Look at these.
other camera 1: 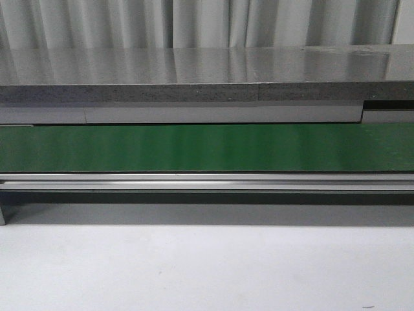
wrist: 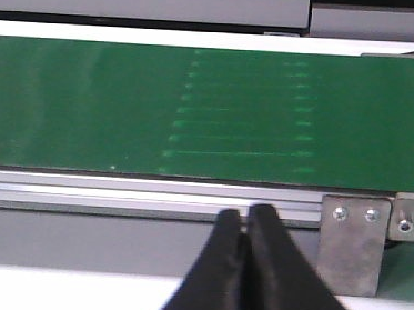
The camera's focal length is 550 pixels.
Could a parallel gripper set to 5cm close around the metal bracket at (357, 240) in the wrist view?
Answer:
yep
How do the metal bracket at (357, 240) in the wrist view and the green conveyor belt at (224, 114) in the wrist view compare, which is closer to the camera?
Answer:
The metal bracket is nearer the lens.
